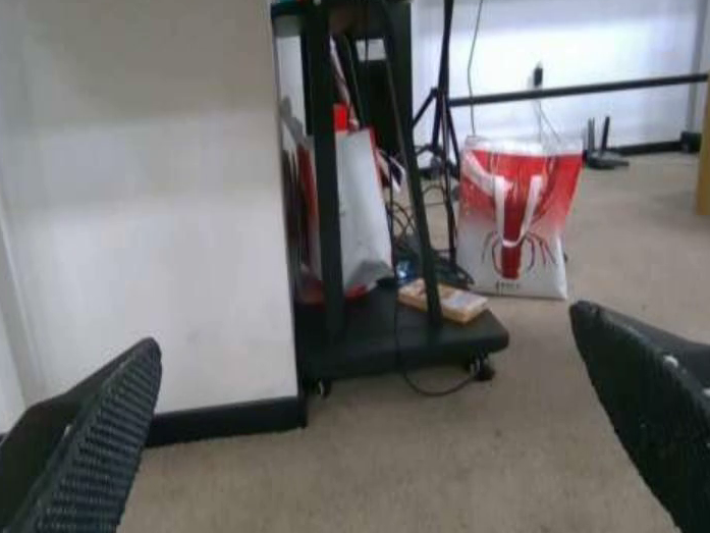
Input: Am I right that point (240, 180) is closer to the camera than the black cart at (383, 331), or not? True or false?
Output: True.
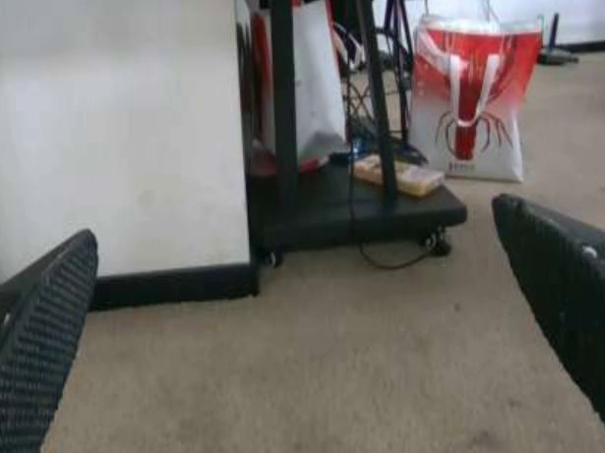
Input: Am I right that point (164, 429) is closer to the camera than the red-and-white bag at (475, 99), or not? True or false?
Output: True.
